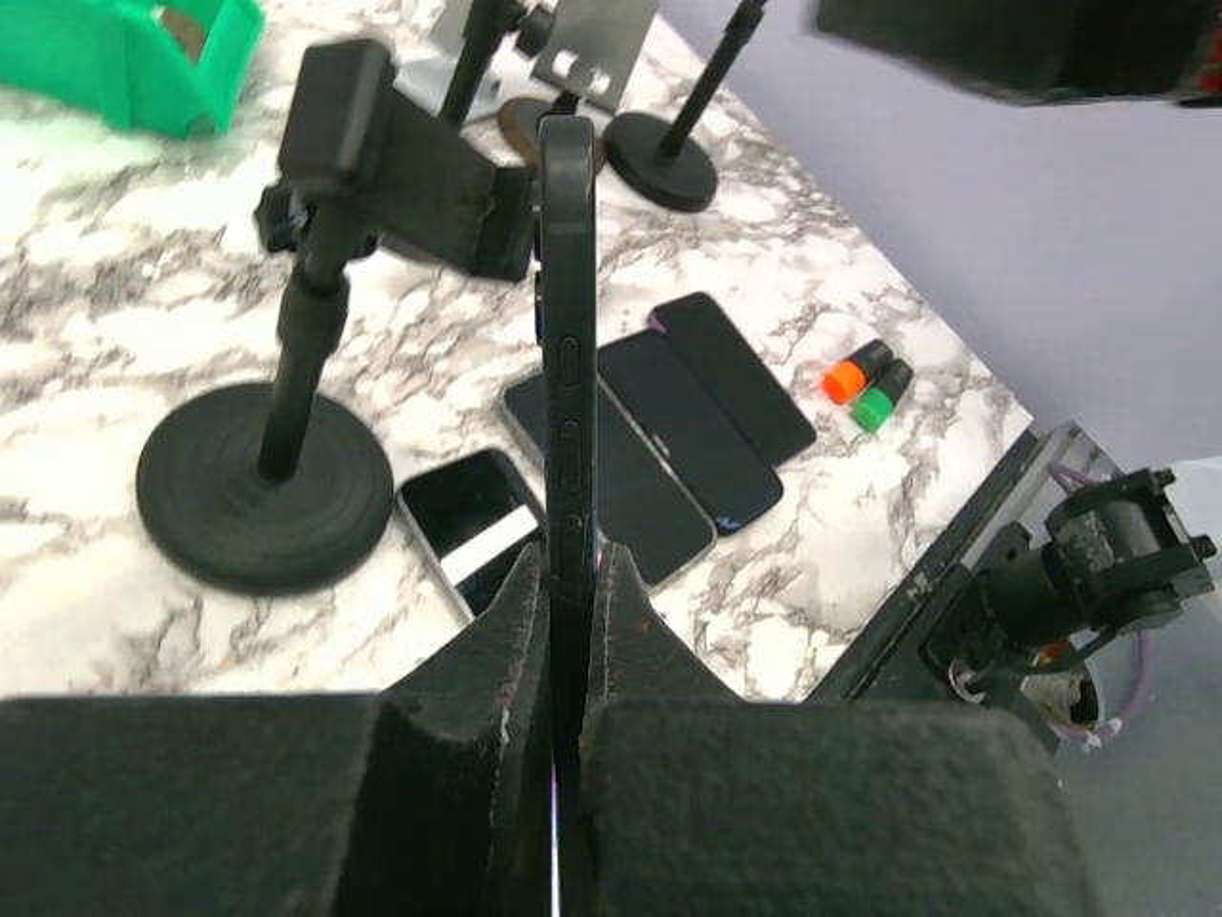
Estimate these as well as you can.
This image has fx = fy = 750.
How long is the dark phone at (732, 482) at its longest point, in millimetres? A rough figure will do. Answer in a sentence.

The overall length of the dark phone at (732, 482) works out to 150 mm.

Taking depth into account, what's the distance between the grey bracket at (596, 42) and the green bin at (149, 65), in millimetres? A rough figure will do. Answer in a sentence.

The estimated distance from the green bin at (149, 65) to the grey bracket at (596, 42) is 296 mm.

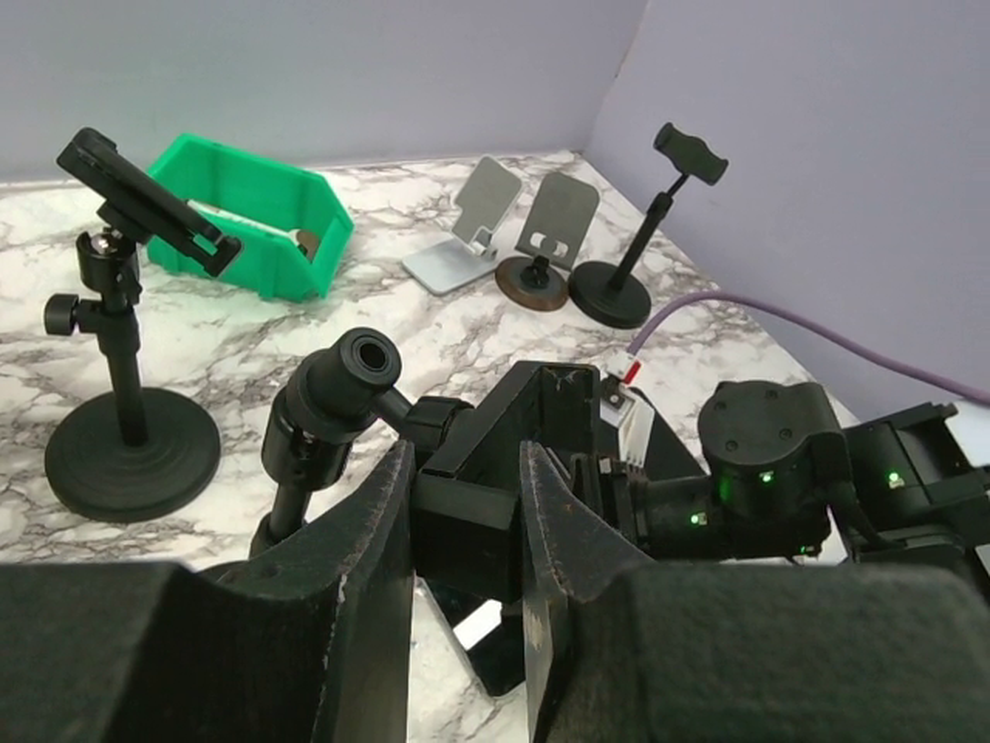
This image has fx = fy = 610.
Taking depth into account, what's the distance between the grey bracket at (565, 205) and the green bin at (283, 209), in millimetres? A rough figure will do. Answer in a sentence.

The estimated distance from the green bin at (283, 209) to the grey bracket at (565, 205) is 303 mm.

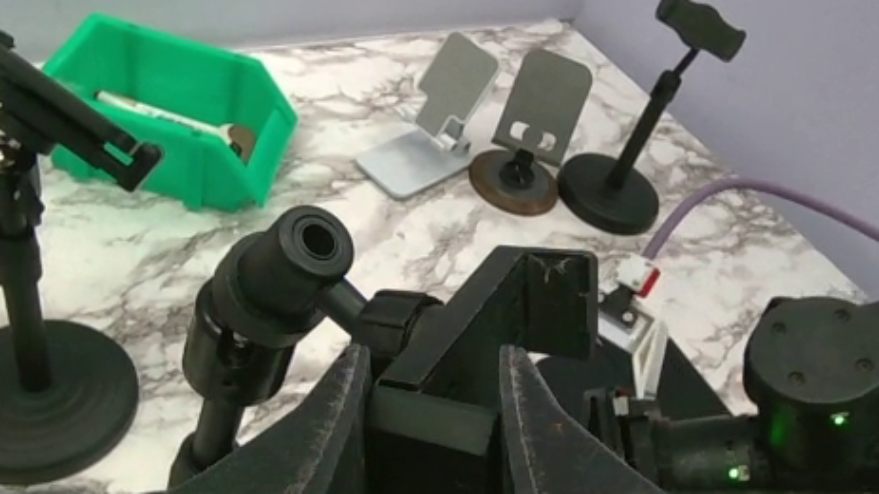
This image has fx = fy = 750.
Taking depth into account, what's the distance between the green bin at (154, 75) and the black phone stand at (37, 401), in millimetres? A rough figure will do. Answer in a sentence.

The estimated distance from the black phone stand at (37, 401) to the green bin at (154, 75) is 317 mm.

